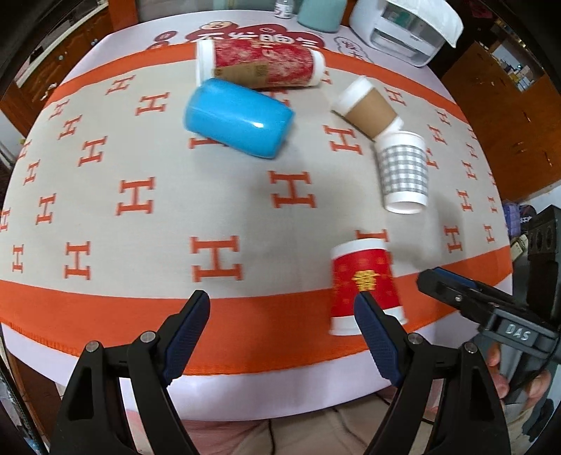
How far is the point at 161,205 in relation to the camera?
201 mm

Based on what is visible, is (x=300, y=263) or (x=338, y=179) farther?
(x=338, y=179)

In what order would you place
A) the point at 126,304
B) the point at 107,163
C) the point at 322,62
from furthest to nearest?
the point at 322,62, the point at 107,163, the point at 126,304

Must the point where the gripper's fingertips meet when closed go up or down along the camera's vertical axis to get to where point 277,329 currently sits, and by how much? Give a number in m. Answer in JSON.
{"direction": "down", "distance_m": 0.054}

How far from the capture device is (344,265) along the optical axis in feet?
0.585

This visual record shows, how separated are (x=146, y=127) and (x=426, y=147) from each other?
45.5 centimetres

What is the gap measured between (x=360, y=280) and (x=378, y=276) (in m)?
0.016

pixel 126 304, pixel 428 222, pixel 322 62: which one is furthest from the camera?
pixel 428 222

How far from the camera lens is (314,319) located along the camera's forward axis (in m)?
0.205

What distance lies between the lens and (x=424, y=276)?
142 millimetres

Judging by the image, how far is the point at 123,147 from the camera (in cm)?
20.6

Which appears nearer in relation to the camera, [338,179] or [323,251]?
[323,251]

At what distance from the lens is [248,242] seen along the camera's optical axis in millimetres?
210

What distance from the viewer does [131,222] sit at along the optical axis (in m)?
0.191

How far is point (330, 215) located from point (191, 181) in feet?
0.515

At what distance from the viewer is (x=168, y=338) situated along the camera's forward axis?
0.072 metres

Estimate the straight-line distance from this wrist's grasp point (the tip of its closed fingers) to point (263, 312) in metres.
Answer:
0.078

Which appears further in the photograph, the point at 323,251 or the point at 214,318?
the point at 323,251

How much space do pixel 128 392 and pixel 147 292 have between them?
0.127m

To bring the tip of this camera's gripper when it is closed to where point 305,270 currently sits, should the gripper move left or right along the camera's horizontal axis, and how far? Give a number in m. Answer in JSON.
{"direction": "right", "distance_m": 0.026}

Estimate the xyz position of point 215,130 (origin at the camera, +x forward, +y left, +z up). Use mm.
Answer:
(192, 65, 108)

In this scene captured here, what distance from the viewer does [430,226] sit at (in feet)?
0.860

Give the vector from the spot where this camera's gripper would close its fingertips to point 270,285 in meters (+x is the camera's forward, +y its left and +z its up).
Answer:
(0.074, 0.008, -0.011)

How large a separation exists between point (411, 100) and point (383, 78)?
0.263ft

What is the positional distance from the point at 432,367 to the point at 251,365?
17.3 centimetres

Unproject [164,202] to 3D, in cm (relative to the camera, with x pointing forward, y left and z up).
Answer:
(20.2, 12.0, 3.7)

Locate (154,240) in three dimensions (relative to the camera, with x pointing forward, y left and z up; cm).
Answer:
(19.2, 12.5, -0.3)
